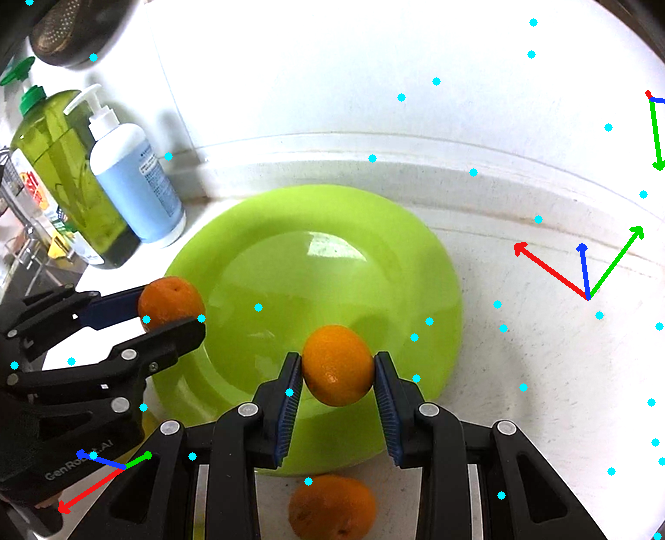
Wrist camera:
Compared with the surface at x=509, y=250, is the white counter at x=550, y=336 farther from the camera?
no
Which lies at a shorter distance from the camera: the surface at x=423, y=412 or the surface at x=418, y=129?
the surface at x=423, y=412
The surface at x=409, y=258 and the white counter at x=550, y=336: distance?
about 126 millimeters
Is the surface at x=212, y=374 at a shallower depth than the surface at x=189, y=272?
yes
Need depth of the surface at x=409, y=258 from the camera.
about 178 millimeters
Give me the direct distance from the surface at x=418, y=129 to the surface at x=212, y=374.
about 238 millimeters
